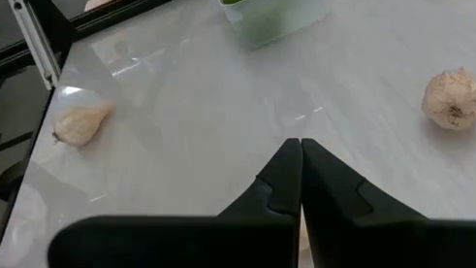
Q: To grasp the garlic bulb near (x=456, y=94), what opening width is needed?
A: about 0.04 m
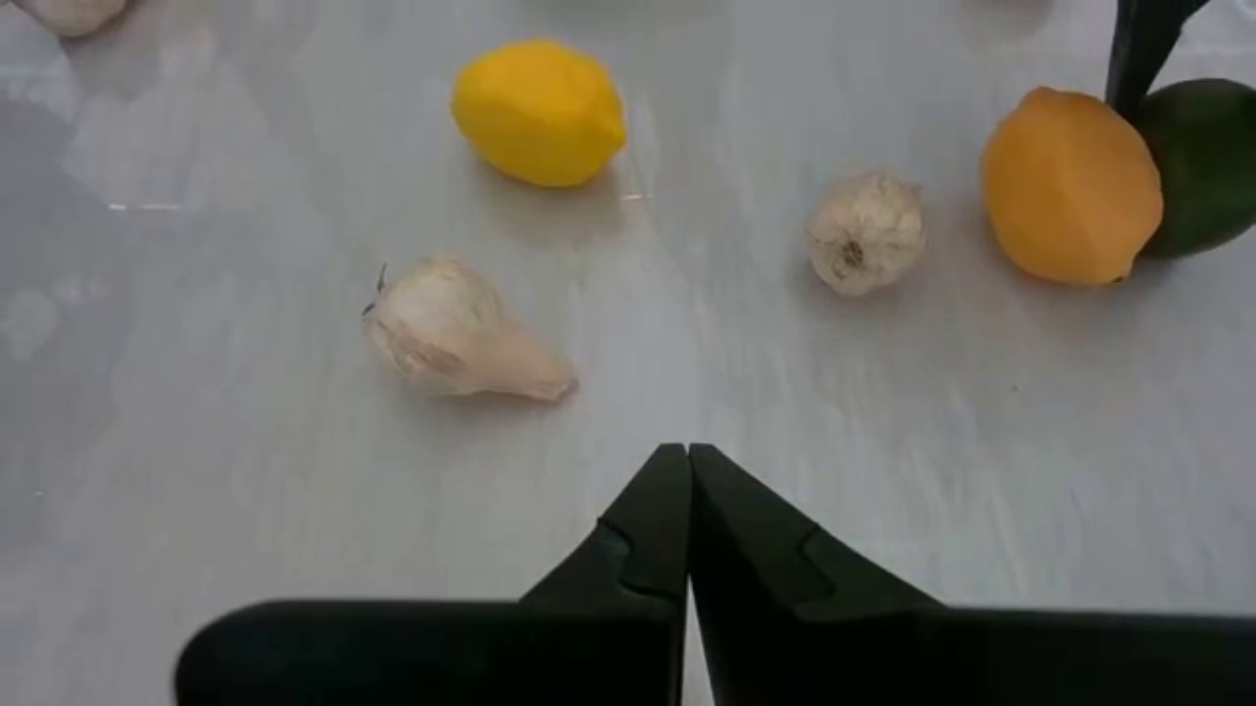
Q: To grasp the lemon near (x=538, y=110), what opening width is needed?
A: about 0.06 m
